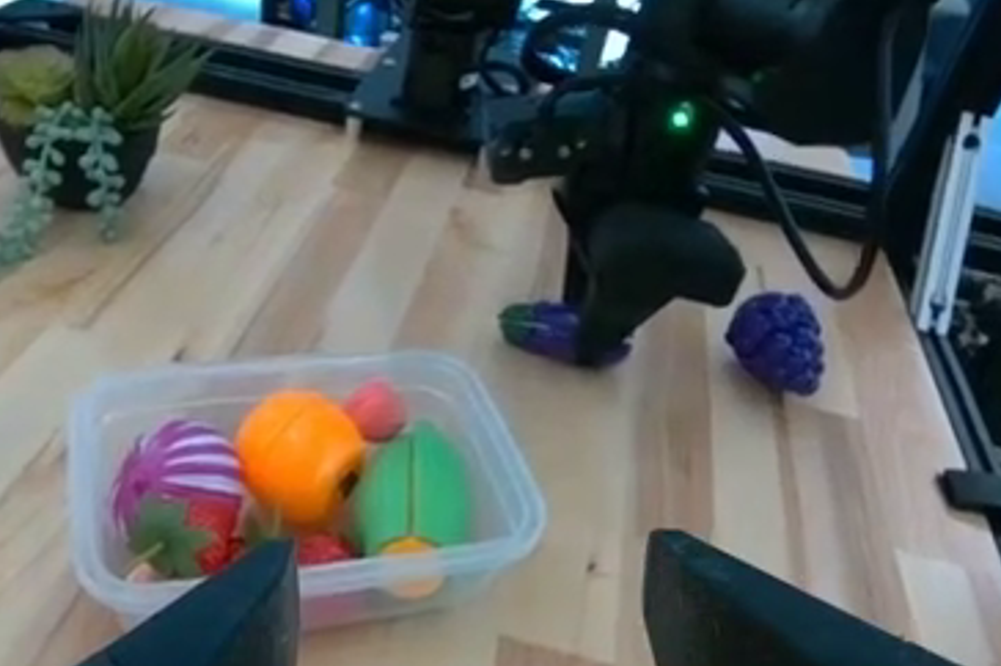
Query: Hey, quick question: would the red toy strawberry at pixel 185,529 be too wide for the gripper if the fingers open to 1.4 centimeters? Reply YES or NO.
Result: YES
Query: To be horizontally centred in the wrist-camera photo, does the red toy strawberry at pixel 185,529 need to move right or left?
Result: right
